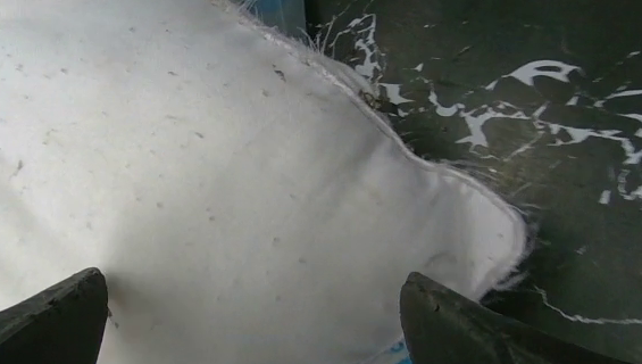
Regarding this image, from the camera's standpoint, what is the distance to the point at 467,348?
103mm

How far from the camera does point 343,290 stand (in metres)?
0.159

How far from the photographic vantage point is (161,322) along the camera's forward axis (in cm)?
14.7

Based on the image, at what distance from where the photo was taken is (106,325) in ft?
0.460

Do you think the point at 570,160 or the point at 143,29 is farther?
the point at 570,160

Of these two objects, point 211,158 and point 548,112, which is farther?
point 548,112

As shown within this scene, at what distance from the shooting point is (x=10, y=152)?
0.519ft

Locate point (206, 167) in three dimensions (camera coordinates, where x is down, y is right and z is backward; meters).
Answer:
(-0.004, -0.035, -0.148)

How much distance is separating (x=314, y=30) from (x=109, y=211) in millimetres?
201

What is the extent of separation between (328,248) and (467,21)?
0.558 feet

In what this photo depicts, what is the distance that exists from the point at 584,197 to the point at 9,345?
0.779 feet

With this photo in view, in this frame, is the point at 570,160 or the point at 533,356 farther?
the point at 570,160

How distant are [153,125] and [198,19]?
0.042m

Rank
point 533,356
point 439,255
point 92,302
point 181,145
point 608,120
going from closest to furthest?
point 533,356, point 92,302, point 181,145, point 439,255, point 608,120

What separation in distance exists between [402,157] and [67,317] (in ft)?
0.370

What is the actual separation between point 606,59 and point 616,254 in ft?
0.288

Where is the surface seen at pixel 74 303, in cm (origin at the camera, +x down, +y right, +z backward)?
(3.0, -6.1, -11.4)

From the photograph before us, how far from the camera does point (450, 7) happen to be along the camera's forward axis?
0.275m

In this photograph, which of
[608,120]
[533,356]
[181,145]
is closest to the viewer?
[533,356]

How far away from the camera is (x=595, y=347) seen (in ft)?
0.753

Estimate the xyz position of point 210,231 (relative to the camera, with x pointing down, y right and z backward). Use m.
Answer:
(0.015, -0.034, -0.148)

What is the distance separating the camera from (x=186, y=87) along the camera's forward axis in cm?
15.3

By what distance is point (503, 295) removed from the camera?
0.248 meters
